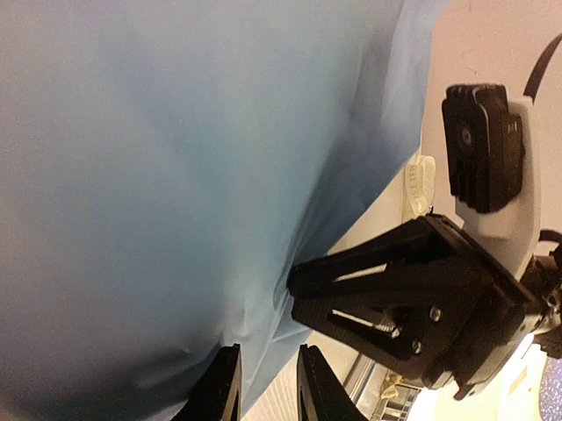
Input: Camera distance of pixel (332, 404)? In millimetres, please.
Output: Around 59 millimetres.
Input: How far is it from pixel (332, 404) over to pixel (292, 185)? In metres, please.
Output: Around 0.079 metres.
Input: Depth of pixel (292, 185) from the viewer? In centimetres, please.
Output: Around 11.6 centimetres.
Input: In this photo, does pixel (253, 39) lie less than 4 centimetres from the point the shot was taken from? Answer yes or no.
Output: No.
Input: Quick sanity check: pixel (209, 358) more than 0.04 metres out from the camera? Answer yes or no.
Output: Yes.
